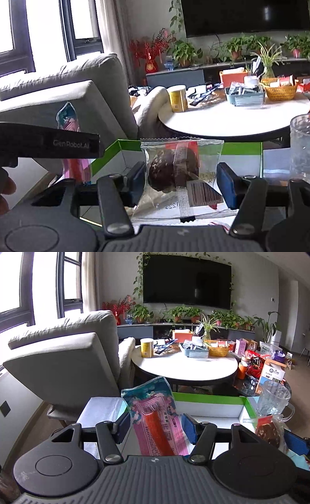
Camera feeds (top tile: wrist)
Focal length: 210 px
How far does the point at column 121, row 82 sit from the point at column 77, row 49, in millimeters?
roughly 1497 mm
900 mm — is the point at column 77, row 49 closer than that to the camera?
no
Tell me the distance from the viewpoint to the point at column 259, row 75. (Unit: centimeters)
roughly 114.7 cm
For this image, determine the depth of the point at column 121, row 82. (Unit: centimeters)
roughly 72.4 cm
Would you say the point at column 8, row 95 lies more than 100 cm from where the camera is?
no
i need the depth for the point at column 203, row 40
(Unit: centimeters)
roughly 238.7 cm
